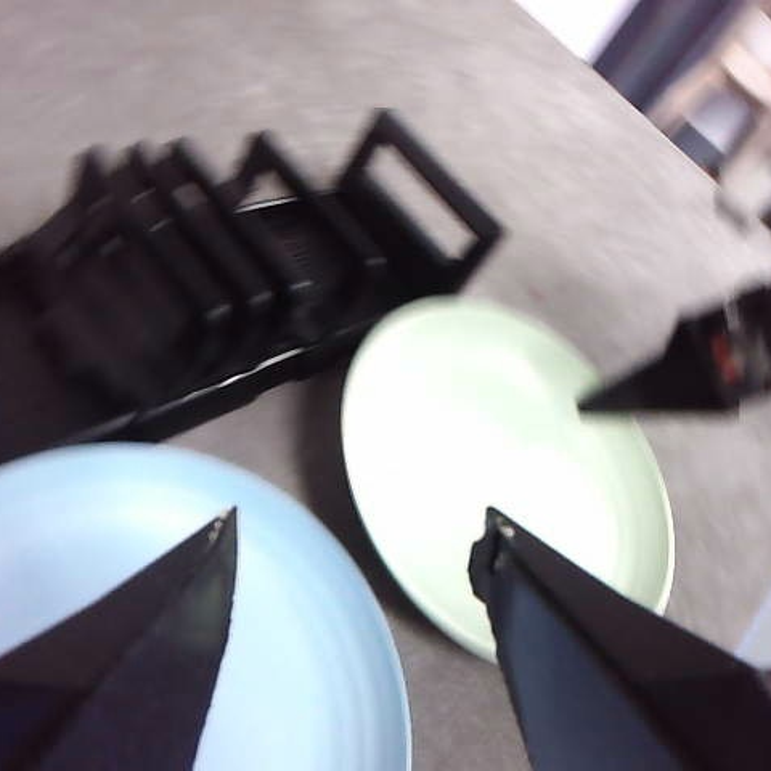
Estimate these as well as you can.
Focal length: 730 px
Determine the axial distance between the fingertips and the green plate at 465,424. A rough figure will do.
11 inches.
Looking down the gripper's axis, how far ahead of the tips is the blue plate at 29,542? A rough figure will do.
5 inches.
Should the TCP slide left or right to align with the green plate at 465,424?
Right.
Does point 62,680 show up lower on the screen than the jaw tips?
Yes.
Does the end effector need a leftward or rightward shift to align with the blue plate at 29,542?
Left.
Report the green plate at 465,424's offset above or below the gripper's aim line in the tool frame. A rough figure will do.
4 inches down.
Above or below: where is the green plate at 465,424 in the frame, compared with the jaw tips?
Above.
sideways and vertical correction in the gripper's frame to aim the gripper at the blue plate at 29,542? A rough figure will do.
5 inches left, 3 inches down.
